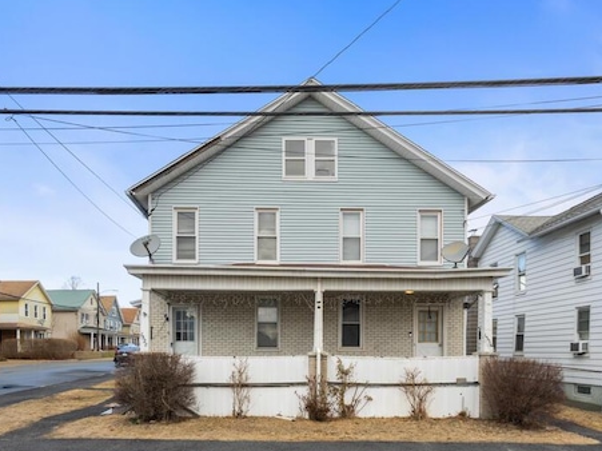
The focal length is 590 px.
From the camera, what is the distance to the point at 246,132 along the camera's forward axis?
57.4 feet

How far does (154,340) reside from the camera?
1637 centimetres

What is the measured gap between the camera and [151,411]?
11.8 m

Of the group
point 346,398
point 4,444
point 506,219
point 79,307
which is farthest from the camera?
point 79,307

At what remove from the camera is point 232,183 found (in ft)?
57.0

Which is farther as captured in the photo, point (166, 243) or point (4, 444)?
point (166, 243)

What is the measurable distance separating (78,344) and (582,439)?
56.1 meters

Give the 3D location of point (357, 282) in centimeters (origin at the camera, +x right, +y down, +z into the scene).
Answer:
(133, 135, 1405)

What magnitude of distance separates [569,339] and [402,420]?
31.1ft

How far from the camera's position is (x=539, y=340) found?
21.7 metres

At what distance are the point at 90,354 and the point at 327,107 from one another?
157 ft

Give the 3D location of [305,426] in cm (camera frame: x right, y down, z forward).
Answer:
(8, 409, 1194)

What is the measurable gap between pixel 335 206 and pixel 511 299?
11.1 m

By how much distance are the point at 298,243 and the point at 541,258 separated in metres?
10.1

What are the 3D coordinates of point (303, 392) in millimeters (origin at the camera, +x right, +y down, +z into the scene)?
(57, 3679, 12911)

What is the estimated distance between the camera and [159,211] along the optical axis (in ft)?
56.2

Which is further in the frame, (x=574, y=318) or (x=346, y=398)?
(x=574, y=318)

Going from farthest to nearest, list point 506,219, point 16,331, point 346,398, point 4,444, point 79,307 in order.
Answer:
point 79,307 → point 16,331 → point 506,219 → point 346,398 → point 4,444

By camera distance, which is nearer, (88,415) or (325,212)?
(88,415)

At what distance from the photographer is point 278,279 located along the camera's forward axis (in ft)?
45.7

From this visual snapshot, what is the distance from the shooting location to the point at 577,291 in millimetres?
19152

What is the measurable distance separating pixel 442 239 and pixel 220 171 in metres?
6.80

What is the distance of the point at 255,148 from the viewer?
17576mm
